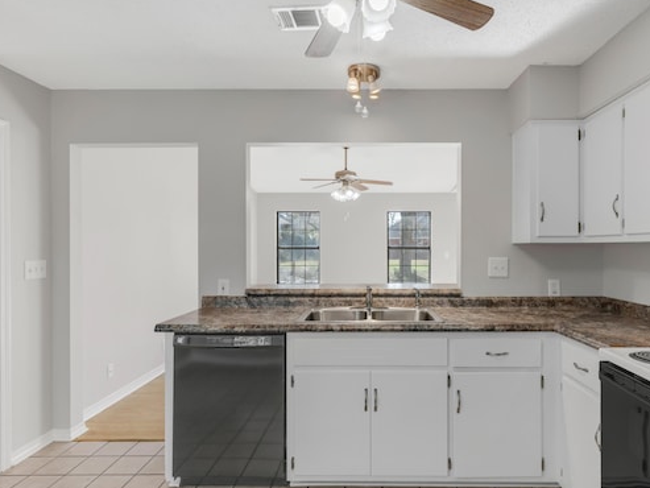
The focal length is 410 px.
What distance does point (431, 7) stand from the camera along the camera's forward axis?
4.36ft

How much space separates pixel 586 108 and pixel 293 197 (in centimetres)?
602

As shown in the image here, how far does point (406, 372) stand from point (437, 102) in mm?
1762

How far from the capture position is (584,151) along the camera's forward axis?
7.51 feet

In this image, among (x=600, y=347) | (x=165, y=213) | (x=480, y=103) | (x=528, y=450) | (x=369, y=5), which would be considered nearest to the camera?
(x=369, y=5)

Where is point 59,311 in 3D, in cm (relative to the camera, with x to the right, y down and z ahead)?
(-175, 46, 292)

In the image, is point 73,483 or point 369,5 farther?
point 73,483

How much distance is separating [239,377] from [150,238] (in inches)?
98.3

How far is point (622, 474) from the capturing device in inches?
53.6

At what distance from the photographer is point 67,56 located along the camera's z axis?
2.46 metres

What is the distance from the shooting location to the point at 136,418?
3.21 meters

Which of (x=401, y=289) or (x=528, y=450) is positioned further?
(x=401, y=289)

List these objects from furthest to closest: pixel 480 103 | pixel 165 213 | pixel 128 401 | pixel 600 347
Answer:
pixel 165 213 > pixel 128 401 > pixel 480 103 > pixel 600 347

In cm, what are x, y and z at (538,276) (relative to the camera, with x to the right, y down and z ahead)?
(142, 21, 261)

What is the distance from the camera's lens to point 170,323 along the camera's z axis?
224 centimetres

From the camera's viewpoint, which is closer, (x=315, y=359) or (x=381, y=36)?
(x=381, y=36)

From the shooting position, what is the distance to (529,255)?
2629mm

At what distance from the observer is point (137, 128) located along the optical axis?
290 centimetres

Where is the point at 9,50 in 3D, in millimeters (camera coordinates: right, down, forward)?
(-1696, -1046, 2427)

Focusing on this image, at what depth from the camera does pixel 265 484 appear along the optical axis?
7.22ft

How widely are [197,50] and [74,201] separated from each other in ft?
4.63

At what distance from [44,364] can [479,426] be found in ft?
8.96

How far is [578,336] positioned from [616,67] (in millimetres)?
1387
